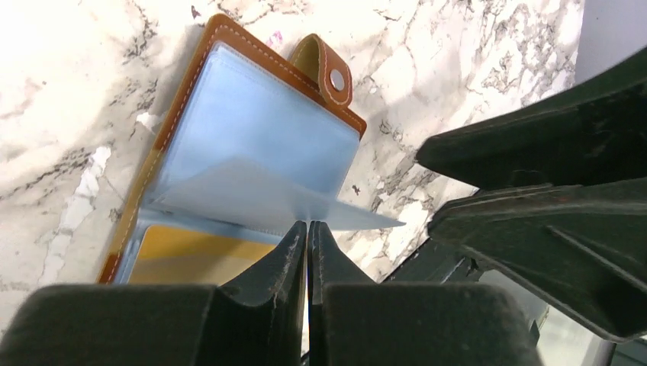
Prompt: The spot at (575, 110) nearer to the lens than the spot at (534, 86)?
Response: Yep

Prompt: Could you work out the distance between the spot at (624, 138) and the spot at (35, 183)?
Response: 0.217 meters

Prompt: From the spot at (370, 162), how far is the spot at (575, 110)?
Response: 0.119 meters

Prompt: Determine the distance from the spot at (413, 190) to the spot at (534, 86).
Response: 0.268 meters

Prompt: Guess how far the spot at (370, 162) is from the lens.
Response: 0.224 meters

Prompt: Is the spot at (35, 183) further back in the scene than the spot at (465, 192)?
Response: Nope

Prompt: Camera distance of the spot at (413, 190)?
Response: 0.271 meters

